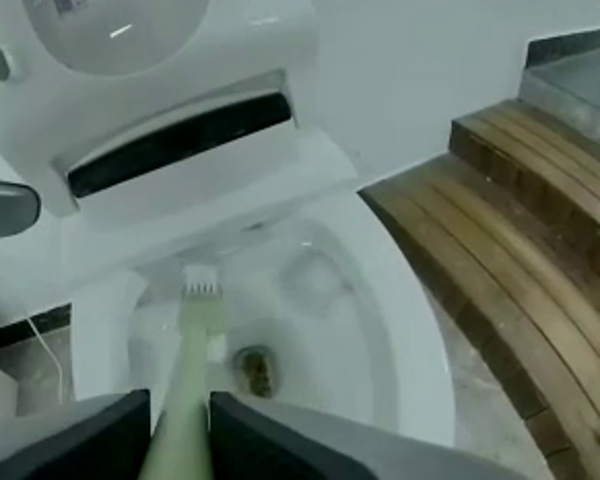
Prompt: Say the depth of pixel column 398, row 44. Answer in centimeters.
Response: about 67.4 cm

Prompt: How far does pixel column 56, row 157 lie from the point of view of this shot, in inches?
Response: about 10.9 in

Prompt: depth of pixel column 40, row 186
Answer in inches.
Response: about 11.0 in

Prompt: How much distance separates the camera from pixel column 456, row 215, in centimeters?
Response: about 80.7 cm

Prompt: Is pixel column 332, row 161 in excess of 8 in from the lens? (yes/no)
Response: yes

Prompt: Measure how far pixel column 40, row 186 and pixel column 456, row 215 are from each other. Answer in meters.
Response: about 0.871 m

